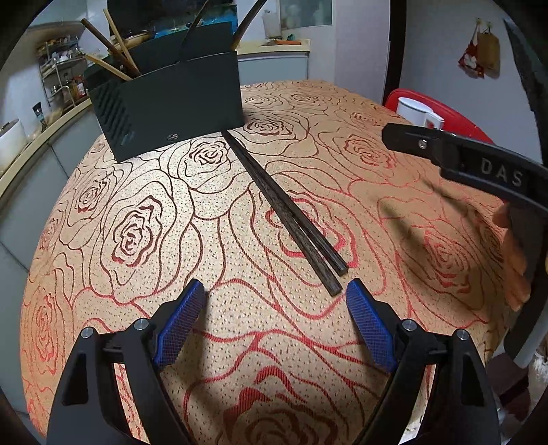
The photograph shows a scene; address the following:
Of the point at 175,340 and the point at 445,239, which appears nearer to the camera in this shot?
the point at 175,340

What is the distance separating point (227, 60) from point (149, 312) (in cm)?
27.4

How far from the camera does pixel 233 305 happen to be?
117 mm

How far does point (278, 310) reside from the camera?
11.4 cm

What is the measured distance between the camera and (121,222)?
0.166 metres

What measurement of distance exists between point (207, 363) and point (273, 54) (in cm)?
119.4

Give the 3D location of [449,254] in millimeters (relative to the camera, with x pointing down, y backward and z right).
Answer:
(23, -128, 145)

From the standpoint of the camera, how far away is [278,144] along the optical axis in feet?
0.771

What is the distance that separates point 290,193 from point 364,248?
0.252ft

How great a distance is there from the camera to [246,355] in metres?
0.098

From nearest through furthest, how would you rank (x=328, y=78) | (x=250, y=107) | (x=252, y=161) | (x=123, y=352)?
(x=123, y=352) < (x=252, y=161) < (x=250, y=107) < (x=328, y=78)

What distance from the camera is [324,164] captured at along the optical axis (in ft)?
0.672

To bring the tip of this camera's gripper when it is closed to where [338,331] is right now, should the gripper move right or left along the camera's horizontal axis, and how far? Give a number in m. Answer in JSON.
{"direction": "right", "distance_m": 0.037}

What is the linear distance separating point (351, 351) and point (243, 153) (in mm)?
203

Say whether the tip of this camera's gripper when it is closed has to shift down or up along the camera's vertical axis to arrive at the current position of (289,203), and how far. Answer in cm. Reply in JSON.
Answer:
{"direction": "up", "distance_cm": 5.3}

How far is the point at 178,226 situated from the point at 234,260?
60 millimetres

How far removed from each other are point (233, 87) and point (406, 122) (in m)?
0.311

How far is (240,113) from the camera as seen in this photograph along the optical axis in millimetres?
263

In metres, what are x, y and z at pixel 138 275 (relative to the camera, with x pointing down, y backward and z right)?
(0.035, -0.130, -0.099)

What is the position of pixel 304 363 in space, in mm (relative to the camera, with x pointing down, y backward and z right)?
(71, -94, 17)

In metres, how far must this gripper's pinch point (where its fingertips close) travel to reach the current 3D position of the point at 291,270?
0.014

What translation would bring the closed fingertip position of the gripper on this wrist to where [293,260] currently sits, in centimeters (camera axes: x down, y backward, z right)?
(-1.3, -0.5, 1.3)

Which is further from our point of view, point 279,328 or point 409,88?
point 409,88

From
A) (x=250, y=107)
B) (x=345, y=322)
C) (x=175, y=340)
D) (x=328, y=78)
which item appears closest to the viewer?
(x=175, y=340)

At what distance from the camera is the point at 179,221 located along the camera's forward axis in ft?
0.530

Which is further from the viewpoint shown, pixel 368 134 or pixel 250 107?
pixel 250 107

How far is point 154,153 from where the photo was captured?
0.249m
